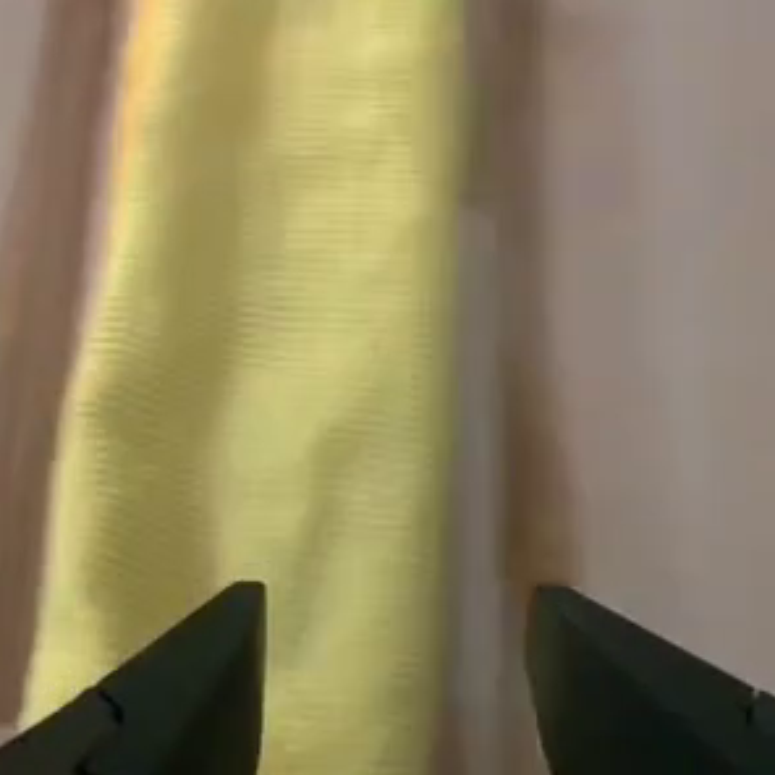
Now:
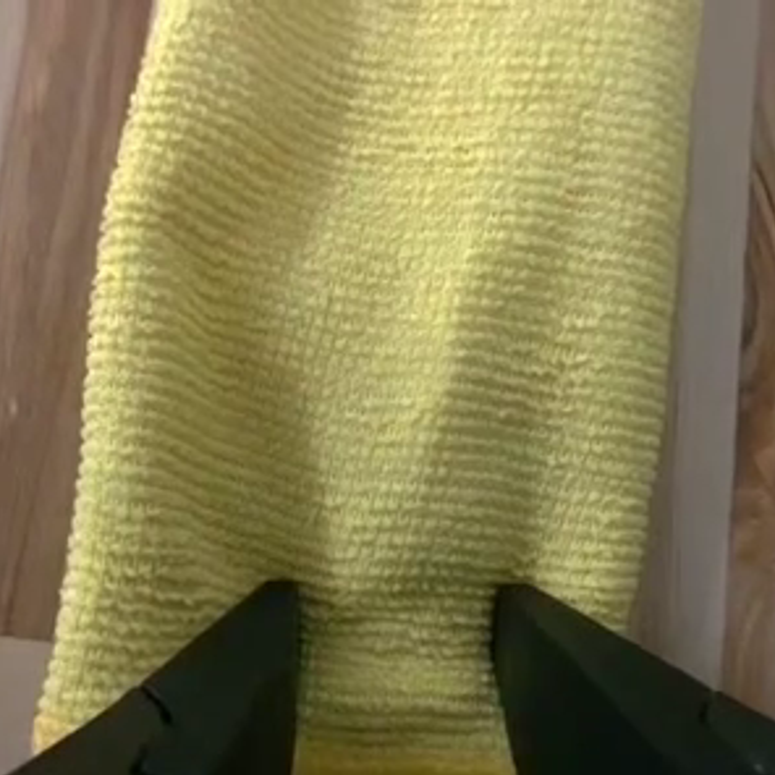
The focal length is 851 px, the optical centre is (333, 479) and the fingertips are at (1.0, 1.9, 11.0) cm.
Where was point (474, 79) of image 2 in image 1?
[316, 316]
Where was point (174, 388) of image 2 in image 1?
[115, 529]
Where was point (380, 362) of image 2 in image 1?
[259, 509]
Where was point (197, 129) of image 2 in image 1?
[130, 351]
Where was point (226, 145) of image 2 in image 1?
[151, 361]
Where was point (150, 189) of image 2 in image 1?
[97, 392]
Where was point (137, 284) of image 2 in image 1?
[88, 457]
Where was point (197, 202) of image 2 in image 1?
[130, 399]
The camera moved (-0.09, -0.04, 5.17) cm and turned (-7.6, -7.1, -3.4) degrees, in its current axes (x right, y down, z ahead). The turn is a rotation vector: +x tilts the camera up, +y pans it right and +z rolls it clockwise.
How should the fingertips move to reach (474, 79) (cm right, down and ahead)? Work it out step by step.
Same point in image 1: (316, 316)
Lens distortion: small
Without the rotation = (316, 316) rotated by (7.6, 7.1, 3.4) degrees = (437, 196)
Disparity in y = 196 - 79 = 117 px
Pixels from centre = 196 - 479 = -283 px
Depth = (focal length * move down - pixels from centre * move ahead) / disparity = (851 * (-0.04) - (-283) * 5.17) / 117 = (-34.04 - (-1463.11)) / 117 = 1429.07 / 117 = 12.2 cm
Right of the camera = (x - centre x) * depth / focal length = (474 - 333) * 12.2 / 851 = 2.0 cm
Down from the camera = (y - centre y) * depth / focal length = (79 - 479) * 12.2 / 851 = -5.7 cm
From the fingertips = (right, down, depth) - fingertips = (2.0, -5.7, 12.2) - (1.0, 1.9, 11.0) = (1.0, -7.6, 1.2) cm
Between the fingers? no
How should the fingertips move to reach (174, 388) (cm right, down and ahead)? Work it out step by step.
Same point in image 1: (115, 529)
Lens distortion: small
Without the rotation = (115, 529) rotated by (7.6, 7.1, 3.4) degrees = (225, 406)
Disparity in x = 225 - 174 = 51 px
Pixels from centre = 225 - 333 = -108 px
Depth = (focal length * move right - pixels from centre * move ahead) / disparity = (851 * (-0.09) - (-108) * 5.17) / 51 = (-76.59 - (-558.36)) / 51 = 481.77 / 51 = 9.4 cm
Right of the camera = (x - centre x) * depth / focal length = (174 - 333) * 9.4 / 851 = -1.8 cm
Down from the camera = (y - centre y) * depth / focal length = (388 - 479) * 9.4 / 851 = -1.0 cm
From the fingertips = (right, down, depth) - fingertips = (-1.8, -1.0, 9.4) - (1.0, 1.9, 11.0) = (-2.8, -2.9, -1.6) cm
Between the fingers? no
